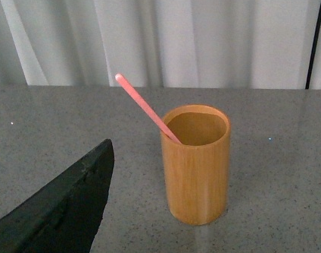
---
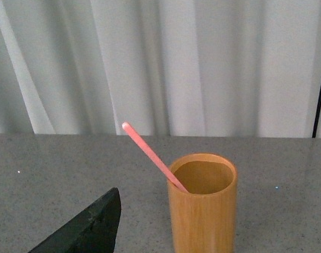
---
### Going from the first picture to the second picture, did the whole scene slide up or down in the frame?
down

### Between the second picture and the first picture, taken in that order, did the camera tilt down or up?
down

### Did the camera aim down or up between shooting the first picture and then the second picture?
up

